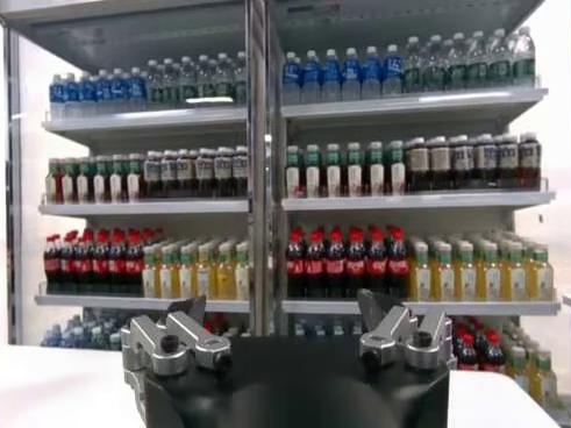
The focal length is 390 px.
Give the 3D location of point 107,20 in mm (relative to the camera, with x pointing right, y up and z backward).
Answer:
(-696, 756, -1486)

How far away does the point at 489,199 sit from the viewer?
1.251 m

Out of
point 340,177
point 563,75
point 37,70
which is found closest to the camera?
point 340,177

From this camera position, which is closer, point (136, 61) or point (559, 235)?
point (559, 235)

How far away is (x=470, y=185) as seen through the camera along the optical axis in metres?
1.313

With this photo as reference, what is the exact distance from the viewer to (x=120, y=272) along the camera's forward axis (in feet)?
4.716

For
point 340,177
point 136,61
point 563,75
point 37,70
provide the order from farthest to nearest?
point 37,70
point 136,61
point 563,75
point 340,177

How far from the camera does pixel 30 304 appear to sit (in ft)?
5.473

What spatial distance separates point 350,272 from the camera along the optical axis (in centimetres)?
132.4

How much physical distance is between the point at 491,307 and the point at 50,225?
6.609 ft

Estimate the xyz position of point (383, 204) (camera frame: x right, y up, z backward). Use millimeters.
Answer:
(327, 33, -1306)

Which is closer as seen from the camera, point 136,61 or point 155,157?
point 155,157

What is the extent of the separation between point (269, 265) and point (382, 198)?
43.9 cm

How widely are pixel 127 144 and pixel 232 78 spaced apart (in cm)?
66.5

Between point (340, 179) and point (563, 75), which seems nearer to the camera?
point (340, 179)

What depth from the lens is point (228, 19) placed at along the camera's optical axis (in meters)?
1.438

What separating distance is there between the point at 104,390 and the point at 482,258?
1165 millimetres

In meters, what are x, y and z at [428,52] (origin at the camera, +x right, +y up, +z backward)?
(0.494, 0.557, -1.352)

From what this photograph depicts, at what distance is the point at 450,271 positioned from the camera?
1271 mm

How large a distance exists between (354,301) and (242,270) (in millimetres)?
402

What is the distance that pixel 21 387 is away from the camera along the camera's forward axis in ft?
1.784

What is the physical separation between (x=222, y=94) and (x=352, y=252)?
75.0 cm

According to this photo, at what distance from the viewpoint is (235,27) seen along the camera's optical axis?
147.7cm
